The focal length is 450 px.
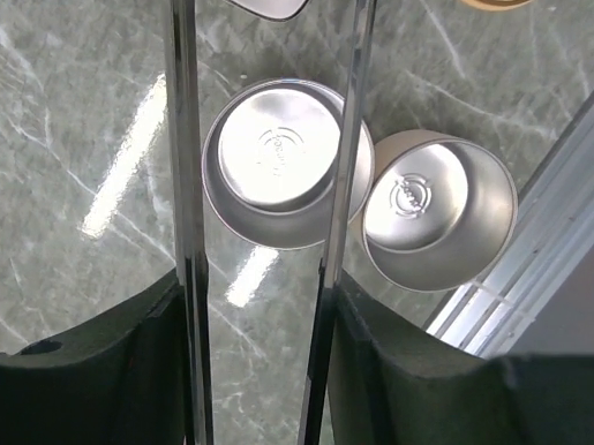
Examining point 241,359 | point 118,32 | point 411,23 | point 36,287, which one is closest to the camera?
point 118,32

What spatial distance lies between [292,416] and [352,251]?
17.9 centimetres

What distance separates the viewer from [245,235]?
12.16 inches

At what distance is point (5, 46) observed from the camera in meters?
0.306

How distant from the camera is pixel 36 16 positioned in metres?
0.302

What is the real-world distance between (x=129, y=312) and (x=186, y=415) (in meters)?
0.041

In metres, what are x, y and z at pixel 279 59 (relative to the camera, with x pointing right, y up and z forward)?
(-0.013, 0.122, 0.335)

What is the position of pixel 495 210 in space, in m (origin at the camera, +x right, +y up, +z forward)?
(0.152, 0.009, 0.352)

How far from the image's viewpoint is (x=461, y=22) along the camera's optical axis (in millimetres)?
346

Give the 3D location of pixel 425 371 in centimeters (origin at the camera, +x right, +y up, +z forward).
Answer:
(1.7, -2.0, 6.2)

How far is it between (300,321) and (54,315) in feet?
0.694

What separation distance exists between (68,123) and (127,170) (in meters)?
0.054

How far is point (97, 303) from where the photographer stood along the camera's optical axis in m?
0.377

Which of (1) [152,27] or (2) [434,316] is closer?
(1) [152,27]

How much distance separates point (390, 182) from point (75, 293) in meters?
0.278

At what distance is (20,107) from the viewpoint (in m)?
0.319

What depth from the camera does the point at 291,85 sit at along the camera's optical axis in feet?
1.118

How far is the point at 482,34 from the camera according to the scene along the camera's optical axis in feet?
1.151

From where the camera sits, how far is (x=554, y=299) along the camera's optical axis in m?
0.440

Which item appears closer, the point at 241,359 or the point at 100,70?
the point at 100,70

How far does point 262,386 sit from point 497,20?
0.373m

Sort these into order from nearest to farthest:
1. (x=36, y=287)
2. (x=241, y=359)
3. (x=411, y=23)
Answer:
(x=411, y=23) → (x=36, y=287) → (x=241, y=359)
